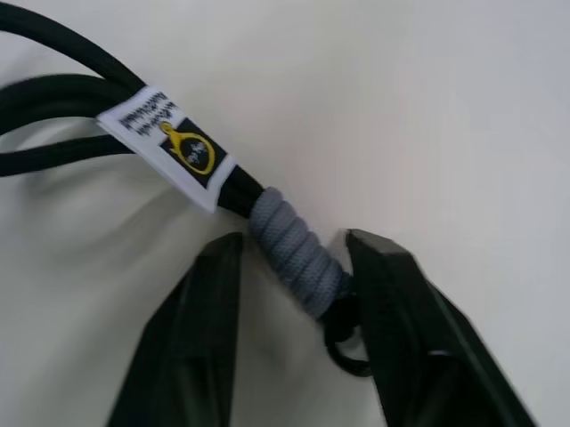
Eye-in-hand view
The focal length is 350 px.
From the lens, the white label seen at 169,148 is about 3 inches away.
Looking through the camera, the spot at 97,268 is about 4 inches away.
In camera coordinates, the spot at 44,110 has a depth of 3 inches.
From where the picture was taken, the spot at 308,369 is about 4 inches away.
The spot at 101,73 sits 3 inches from the camera.
